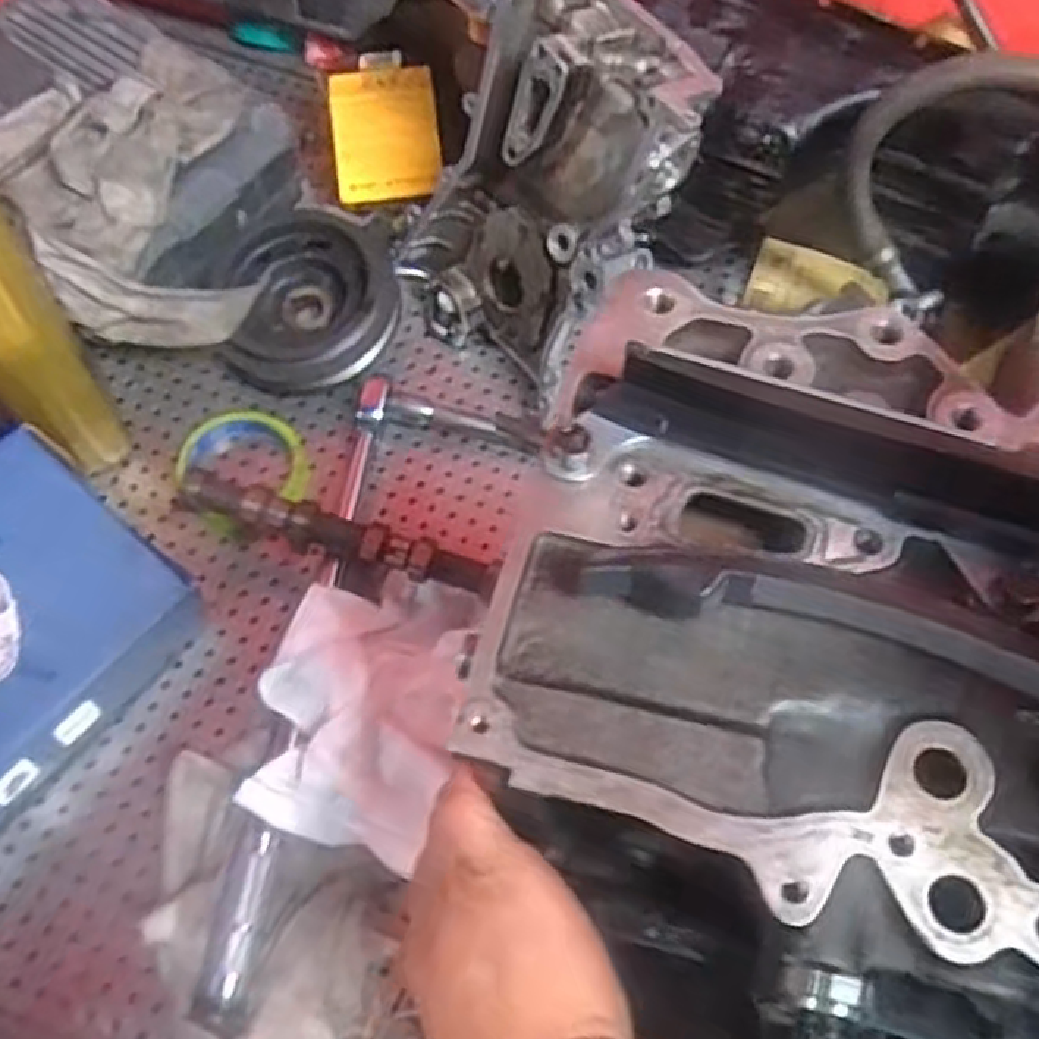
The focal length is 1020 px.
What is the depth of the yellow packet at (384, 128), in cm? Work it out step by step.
Endpoints: (377, 69), (393, 202)
Real size ≈ 10.8 cm
Size in the image = √((393 − 377)² + (202 − 69)²) = 134 px
Distance from the camera = focal length × real size ÷ size in the image = 1020 × 10.8 ÷ 134 = 82.2 cm
